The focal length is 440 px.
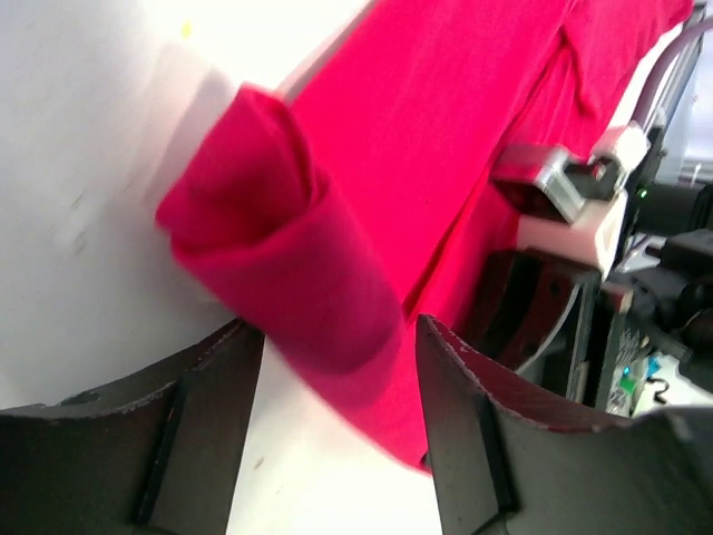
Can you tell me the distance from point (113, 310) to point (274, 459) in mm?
99

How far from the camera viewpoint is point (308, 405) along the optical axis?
187mm

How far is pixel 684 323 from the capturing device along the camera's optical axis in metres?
0.252

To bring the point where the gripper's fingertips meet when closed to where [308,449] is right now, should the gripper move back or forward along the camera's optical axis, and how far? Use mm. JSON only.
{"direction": "forward", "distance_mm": 46}

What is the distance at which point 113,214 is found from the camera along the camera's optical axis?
0.360ft

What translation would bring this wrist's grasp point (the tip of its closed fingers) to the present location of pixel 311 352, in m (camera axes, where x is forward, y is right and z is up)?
(-0.003, -0.009, -0.010)

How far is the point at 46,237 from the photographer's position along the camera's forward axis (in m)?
0.100

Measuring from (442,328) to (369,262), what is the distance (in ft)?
0.109

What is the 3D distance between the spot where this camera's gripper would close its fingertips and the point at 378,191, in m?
0.058

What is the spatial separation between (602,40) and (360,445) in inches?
12.33

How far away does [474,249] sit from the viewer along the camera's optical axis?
0.244m

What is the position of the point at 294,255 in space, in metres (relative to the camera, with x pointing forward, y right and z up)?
(0.120, -0.017, 0.004)

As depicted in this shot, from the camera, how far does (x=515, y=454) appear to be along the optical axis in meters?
0.057

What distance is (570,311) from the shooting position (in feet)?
0.705

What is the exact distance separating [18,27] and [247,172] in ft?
0.173

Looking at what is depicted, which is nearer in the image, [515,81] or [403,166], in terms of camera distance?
[403,166]

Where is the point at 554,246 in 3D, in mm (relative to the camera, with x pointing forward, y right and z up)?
(238, 109, 13)

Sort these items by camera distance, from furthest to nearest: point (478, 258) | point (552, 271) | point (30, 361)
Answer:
point (478, 258) > point (552, 271) > point (30, 361)

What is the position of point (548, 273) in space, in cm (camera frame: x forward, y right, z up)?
(22.3, 9.9, -0.2)

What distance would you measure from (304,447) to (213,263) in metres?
0.113

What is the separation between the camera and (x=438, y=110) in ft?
0.625

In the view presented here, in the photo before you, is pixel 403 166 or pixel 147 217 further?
pixel 403 166

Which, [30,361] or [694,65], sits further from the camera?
[694,65]

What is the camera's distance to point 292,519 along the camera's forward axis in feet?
0.658

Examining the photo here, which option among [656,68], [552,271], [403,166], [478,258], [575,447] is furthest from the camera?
[656,68]

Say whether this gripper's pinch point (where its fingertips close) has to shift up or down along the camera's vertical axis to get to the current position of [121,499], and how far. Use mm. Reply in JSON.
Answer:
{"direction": "down", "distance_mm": 17}

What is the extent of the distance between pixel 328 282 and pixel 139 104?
6.8cm
